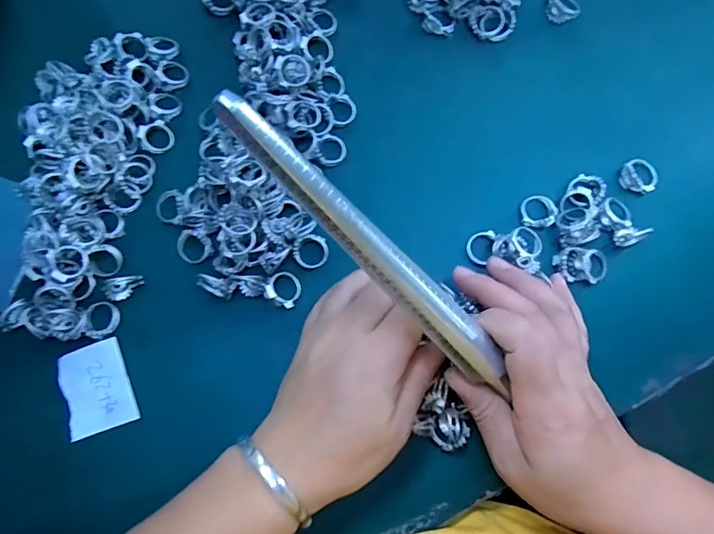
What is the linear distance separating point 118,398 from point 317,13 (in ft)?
0.96

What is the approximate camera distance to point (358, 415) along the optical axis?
23.9 cm

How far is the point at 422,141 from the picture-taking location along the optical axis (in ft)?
1.13

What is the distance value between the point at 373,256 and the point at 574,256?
16.9cm

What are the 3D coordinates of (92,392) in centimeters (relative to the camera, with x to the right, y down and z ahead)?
(-16.2, 7.7, 30.2)

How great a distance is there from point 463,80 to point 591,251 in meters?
0.15

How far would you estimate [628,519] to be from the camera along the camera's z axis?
0.24m

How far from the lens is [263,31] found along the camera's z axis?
1.059 feet

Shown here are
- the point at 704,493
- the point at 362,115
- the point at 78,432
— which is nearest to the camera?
the point at 704,493

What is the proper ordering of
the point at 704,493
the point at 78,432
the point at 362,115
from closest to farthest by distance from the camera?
1. the point at 704,493
2. the point at 78,432
3. the point at 362,115

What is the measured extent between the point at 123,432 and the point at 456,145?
283 millimetres

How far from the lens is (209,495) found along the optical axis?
0.24 meters

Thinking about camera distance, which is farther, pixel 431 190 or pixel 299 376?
pixel 431 190

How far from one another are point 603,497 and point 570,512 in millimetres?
17

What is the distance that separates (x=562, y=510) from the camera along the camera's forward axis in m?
0.25

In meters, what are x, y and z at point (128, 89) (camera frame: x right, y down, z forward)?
(-0.150, -0.117, 0.325)

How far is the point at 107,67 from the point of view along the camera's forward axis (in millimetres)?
338

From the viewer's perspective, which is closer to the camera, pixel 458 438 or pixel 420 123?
pixel 458 438

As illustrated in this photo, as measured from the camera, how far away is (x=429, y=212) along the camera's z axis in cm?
33.3

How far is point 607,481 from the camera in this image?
0.24 meters

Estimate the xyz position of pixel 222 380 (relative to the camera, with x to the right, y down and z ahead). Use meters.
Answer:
(-0.083, 0.070, 0.305)

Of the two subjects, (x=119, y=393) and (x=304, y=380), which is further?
(x=119, y=393)

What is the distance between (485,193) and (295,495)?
0.721 ft
